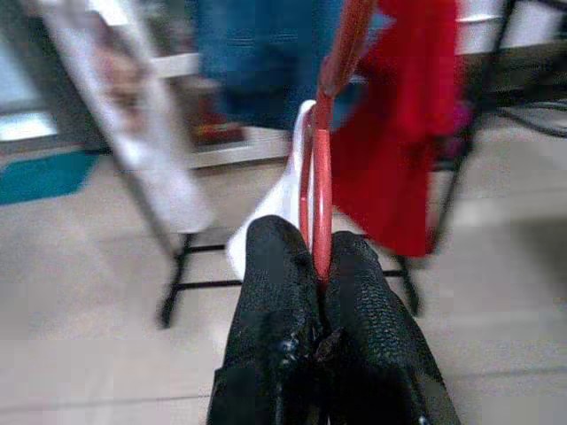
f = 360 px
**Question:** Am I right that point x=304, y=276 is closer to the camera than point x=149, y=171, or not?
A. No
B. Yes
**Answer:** B

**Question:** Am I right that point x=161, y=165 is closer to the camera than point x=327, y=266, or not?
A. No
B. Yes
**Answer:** A

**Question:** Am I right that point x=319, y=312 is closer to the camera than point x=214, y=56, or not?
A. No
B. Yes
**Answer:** B

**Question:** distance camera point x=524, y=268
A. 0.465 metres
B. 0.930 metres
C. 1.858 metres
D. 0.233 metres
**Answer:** B

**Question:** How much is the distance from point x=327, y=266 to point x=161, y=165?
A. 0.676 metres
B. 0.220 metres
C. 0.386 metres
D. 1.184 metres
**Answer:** A

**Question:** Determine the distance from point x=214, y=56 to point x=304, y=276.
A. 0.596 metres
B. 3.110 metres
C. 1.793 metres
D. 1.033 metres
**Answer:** A

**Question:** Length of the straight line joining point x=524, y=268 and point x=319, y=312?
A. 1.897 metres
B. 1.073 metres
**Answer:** B

